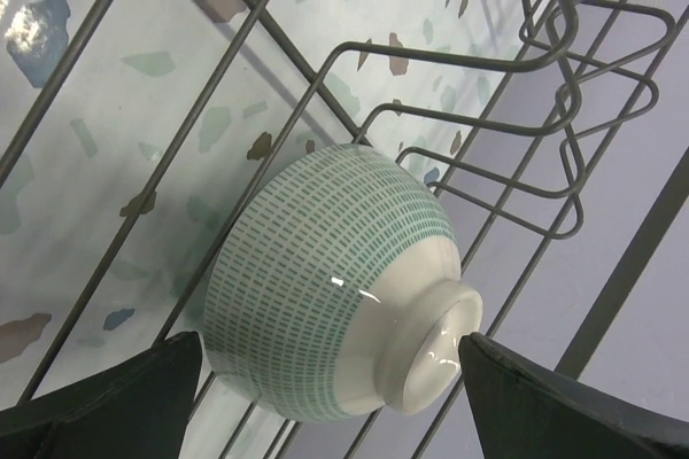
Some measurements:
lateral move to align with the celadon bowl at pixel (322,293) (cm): left by 0.1
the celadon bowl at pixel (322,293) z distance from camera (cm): 13.5
